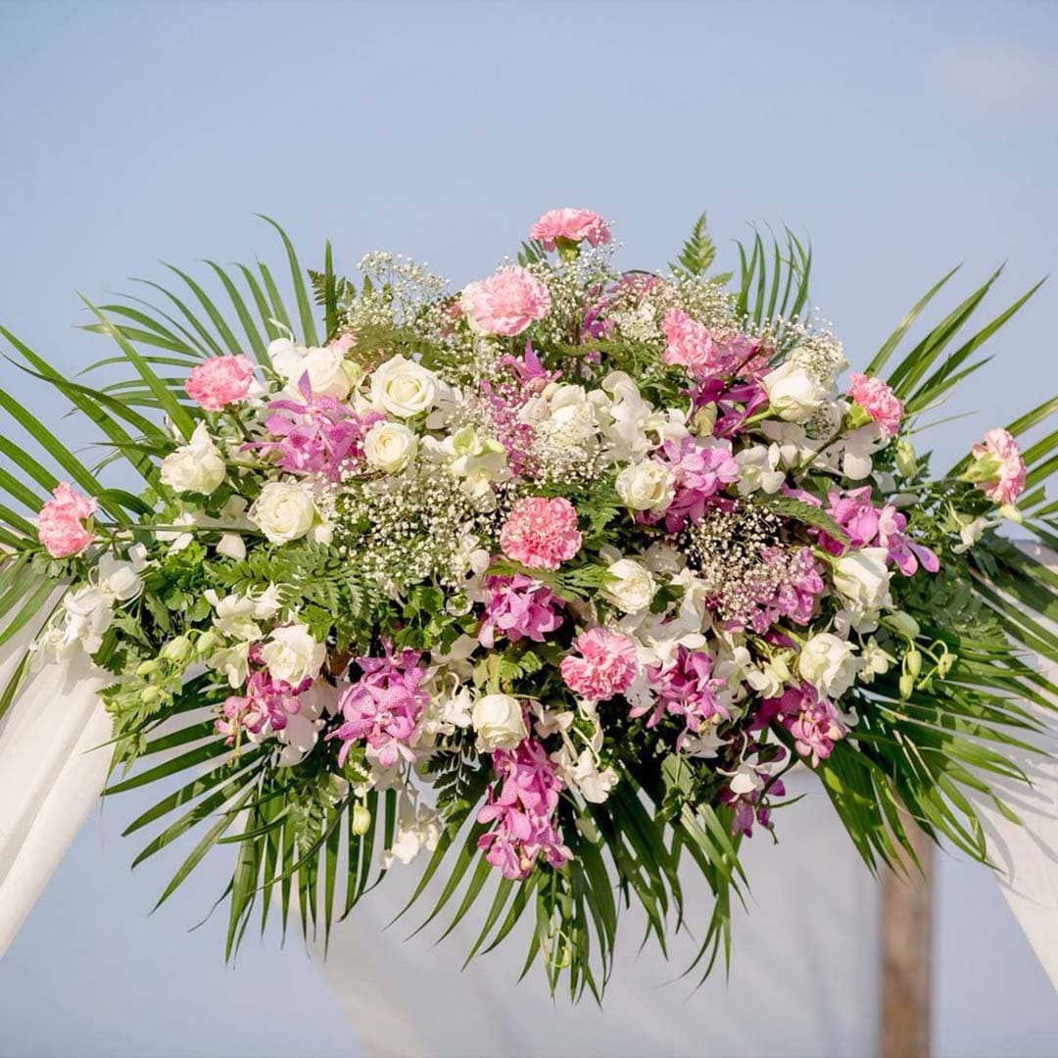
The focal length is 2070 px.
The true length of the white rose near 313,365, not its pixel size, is 0.07 meters.
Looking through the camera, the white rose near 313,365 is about 1.66 meters away.
